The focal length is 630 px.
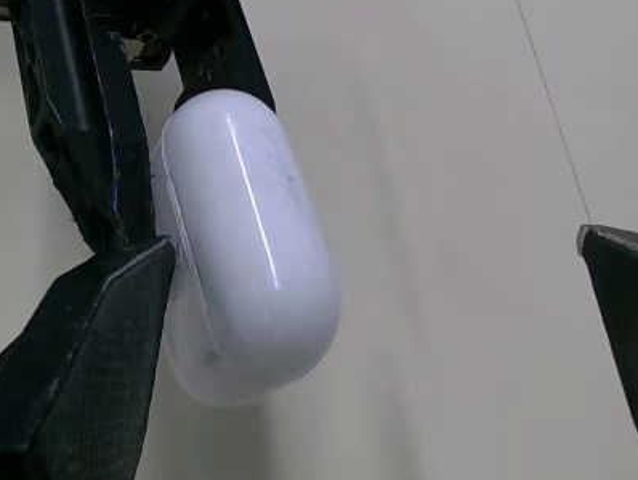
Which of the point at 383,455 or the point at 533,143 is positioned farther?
the point at 533,143

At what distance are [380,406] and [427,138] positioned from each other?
5.12 inches

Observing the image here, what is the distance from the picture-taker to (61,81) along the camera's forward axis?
112 millimetres

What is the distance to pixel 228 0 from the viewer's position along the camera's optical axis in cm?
14.2

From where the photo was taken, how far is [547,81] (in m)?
0.35

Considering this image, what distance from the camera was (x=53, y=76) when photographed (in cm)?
11.2

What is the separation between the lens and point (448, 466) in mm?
237

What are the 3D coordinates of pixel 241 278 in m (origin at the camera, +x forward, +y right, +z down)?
(0.095, -0.012, 0.006)

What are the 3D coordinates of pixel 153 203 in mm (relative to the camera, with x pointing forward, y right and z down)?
(110, -29, -7)

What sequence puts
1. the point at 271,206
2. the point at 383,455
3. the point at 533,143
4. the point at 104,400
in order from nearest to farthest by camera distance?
the point at 104,400, the point at 271,206, the point at 383,455, the point at 533,143

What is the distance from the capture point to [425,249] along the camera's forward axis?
27.2cm

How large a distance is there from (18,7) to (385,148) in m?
0.19

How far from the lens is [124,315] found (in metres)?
0.08

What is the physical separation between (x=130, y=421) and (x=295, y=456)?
0.15 m

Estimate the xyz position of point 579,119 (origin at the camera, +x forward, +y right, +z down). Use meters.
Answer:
(0.351, 0.150, -0.069)

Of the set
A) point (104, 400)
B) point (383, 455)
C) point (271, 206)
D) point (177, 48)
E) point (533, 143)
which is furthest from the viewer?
point (533, 143)

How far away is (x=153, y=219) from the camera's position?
0.11m

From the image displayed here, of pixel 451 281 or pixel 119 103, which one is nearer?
pixel 119 103

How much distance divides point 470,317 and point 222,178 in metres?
0.18

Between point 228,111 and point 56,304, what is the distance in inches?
2.08

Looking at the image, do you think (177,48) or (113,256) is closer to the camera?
(113,256)

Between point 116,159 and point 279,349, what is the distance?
0.142ft

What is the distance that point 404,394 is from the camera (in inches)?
9.52
